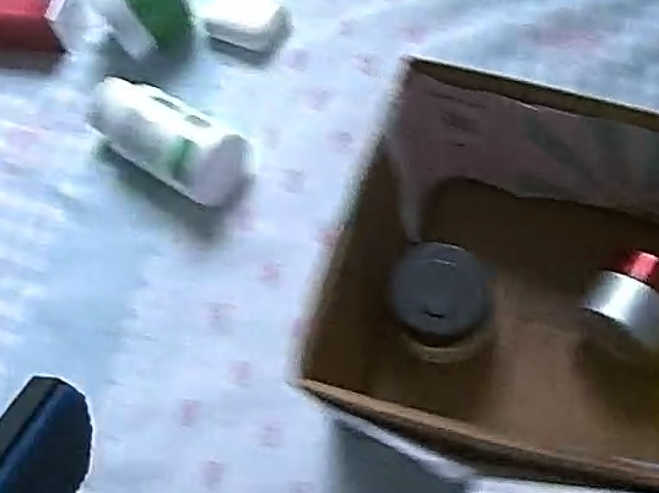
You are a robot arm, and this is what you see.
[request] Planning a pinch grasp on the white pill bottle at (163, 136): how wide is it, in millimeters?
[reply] roughly 43 mm
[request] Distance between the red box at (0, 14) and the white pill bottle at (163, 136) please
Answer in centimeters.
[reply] roughly 17.3 cm
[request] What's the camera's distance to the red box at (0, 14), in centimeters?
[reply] roughly 45.5 cm
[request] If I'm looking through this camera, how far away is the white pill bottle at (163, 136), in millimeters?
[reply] roughly 400 mm
